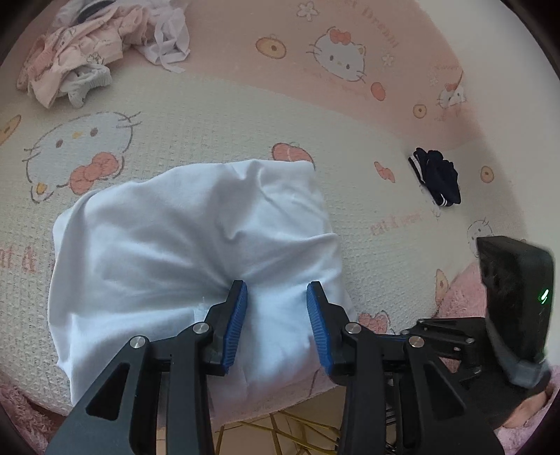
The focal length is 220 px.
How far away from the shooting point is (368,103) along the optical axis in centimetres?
43.9

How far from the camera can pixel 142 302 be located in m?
0.089

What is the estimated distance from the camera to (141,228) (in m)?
0.098

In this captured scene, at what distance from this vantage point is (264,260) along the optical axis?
125 mm

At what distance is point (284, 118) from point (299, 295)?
0.747ft

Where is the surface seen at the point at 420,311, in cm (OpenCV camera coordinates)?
(18.9, 10.4, 22.7)

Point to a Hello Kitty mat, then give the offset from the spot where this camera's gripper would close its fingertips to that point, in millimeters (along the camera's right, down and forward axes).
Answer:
(217,115), offset (-65, -163, 73)

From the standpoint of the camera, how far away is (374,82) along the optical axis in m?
0.445

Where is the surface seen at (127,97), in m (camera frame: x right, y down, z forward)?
(-0.169, -0.153, 0.161)

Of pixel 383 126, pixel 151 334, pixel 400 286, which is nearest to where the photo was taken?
pixel 151 334

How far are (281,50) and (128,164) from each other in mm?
396

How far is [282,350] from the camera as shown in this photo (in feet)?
0.335

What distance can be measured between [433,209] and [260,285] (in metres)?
0.438

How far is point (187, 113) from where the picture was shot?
0.615 feet

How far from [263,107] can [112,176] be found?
0.651ft

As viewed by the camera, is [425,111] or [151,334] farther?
[425,111]

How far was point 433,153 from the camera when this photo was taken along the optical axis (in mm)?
431
